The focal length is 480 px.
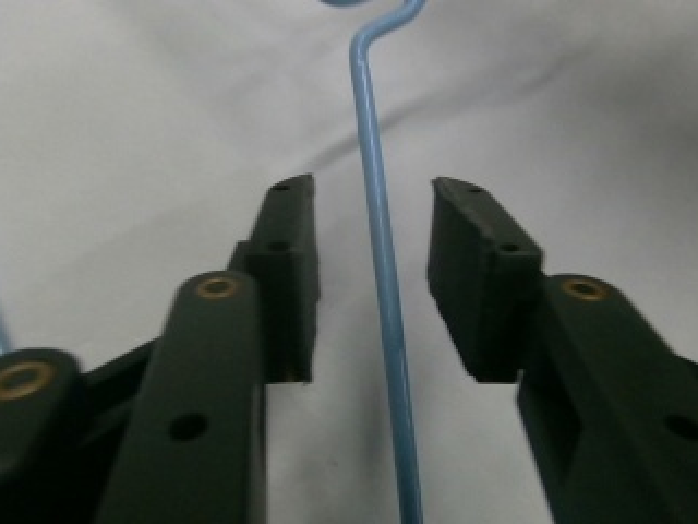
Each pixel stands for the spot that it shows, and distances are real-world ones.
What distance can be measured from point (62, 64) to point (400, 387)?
0.403 feet

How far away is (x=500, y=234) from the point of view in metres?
0.075

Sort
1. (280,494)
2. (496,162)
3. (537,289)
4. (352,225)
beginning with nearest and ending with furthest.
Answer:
(537,289), (280,494), (352,225), (496,162)

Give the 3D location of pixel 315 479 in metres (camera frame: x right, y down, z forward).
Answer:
(-0.008, 0.049, 0.107)

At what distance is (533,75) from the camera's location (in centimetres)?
17.1

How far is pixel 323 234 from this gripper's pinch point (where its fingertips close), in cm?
2.3

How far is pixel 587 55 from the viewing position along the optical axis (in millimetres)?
183

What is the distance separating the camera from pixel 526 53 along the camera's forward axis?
0.174m

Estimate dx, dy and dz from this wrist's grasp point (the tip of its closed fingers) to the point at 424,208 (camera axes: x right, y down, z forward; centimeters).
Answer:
(1.8, -1.1, 3.2)

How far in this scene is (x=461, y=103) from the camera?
0.516ft

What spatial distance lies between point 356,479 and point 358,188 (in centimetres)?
7.6

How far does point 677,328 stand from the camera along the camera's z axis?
0.150 metres

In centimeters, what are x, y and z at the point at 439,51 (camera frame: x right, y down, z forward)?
(3.1, -7.3, 16.3)

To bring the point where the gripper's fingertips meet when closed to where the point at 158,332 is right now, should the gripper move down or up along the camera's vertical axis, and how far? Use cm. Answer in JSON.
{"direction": "down", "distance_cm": 2.1}

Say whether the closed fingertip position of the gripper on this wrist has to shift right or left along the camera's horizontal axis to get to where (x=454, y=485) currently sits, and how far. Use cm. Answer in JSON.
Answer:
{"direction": "right", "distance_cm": 2.1}

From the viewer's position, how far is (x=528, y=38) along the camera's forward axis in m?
0.177

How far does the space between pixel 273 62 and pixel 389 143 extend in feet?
0.140

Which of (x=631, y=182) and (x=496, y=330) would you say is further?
(x=631, y=182)

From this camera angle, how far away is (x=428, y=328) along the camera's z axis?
0.127m

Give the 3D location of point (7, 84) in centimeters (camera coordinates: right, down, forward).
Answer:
(-8.7, -4.5, 11.9)

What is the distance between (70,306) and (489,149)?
5.01 inches

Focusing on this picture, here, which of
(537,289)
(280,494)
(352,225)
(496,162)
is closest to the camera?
(537,289)

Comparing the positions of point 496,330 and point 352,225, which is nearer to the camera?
point 496,330

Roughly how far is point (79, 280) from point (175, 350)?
0.067m

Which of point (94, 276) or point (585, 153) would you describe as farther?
point (585, 153)

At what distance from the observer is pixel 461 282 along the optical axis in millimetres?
81

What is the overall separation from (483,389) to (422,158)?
2.75 inches
